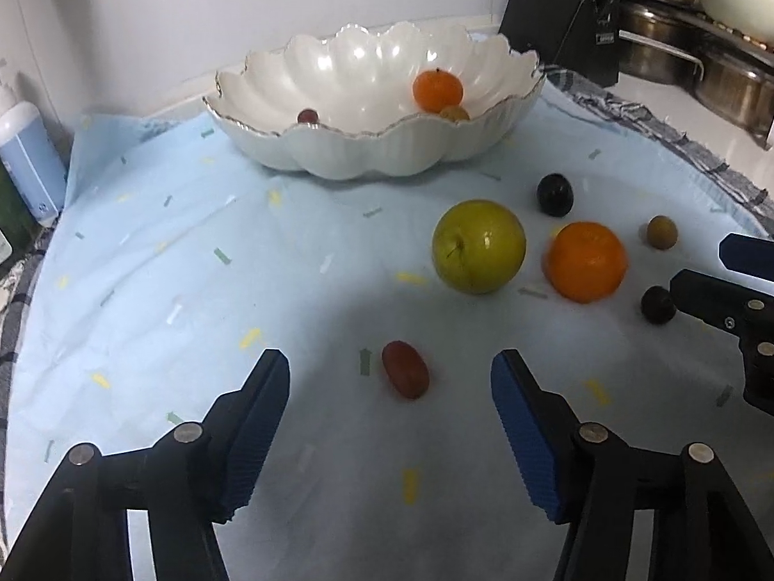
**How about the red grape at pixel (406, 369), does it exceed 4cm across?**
no

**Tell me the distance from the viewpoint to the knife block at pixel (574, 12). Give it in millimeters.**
Approximately 363mm.

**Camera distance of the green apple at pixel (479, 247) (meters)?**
0.185m or so.

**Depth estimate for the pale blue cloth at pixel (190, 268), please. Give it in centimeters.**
23.3cm.

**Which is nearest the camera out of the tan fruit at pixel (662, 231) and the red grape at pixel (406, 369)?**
The red grape is in front.

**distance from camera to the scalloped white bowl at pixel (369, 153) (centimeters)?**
23.1cm or so.

